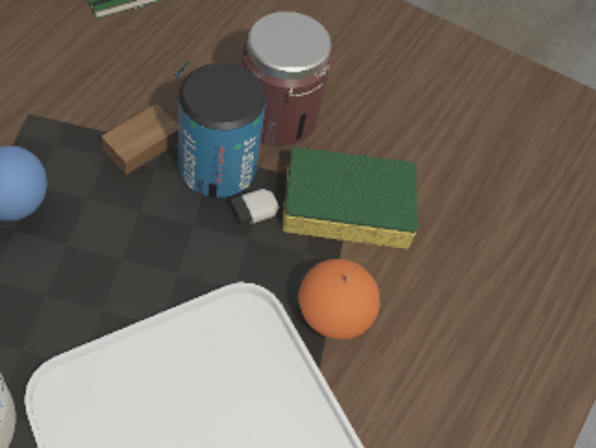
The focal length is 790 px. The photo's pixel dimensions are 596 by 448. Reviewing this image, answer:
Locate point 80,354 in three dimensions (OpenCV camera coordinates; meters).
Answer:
(-0.175, 0.104, 0.626)

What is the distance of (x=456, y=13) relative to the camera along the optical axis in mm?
1776

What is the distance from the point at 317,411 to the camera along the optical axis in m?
0.64

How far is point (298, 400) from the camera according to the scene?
639mm

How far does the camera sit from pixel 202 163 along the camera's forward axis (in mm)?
683

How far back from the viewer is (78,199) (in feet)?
2.32

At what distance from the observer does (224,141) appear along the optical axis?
65.2cm

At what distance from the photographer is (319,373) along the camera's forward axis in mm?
641

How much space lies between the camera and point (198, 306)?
665mm
